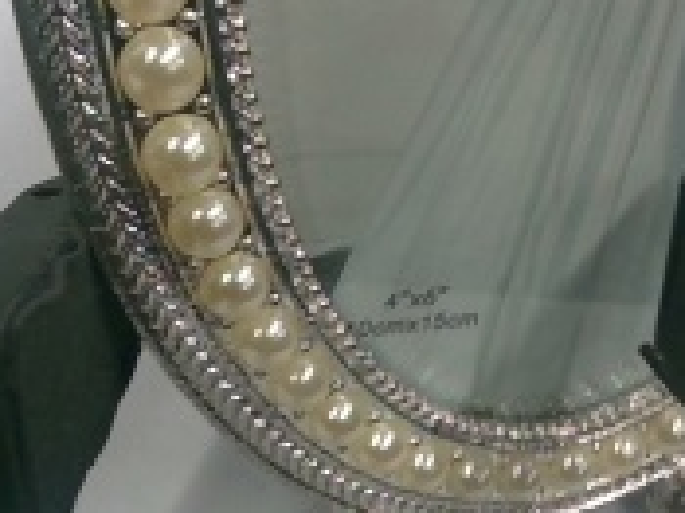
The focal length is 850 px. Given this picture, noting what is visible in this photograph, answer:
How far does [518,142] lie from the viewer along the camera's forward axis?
0.294 feet

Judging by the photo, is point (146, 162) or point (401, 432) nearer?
point (146, 162)

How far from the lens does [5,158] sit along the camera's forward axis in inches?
6.27

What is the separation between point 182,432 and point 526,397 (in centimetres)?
5.7

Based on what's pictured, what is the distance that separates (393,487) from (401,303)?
22 millimetres

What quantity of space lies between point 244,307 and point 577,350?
0.044 m

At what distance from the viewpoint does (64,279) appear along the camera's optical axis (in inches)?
2.92

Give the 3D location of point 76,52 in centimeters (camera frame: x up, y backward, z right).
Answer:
(1.6, -6.7, -2.1)

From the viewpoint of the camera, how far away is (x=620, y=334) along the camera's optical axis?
0.103m

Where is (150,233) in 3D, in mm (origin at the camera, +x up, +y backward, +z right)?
(2, -74, -17)

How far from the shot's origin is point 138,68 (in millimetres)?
69

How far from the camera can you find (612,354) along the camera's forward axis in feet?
0.340

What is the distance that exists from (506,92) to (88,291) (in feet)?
0.150

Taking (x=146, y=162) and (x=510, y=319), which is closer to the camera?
(x=146, y=162)

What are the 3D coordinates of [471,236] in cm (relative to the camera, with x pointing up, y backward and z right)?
(0.2, -9.2, 1.4)

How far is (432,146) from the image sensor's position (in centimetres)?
8.6

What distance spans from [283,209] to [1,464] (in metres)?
0.032

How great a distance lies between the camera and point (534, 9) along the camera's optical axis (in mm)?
85

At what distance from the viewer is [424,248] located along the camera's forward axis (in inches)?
3.54
